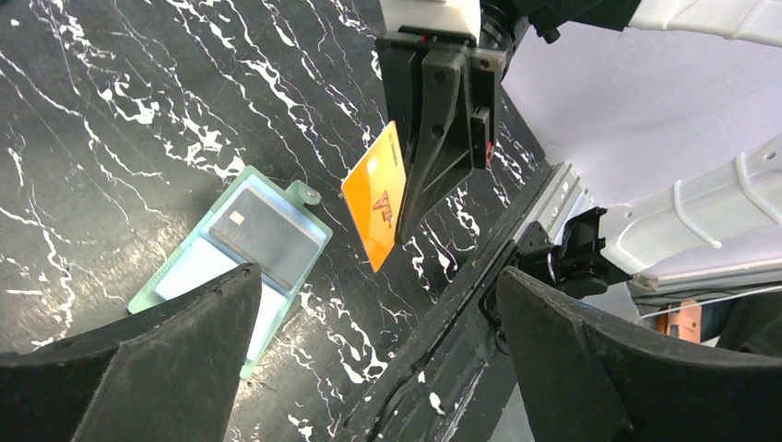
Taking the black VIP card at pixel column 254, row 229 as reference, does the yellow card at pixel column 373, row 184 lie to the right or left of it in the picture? right
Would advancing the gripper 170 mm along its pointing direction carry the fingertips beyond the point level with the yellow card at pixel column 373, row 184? yes
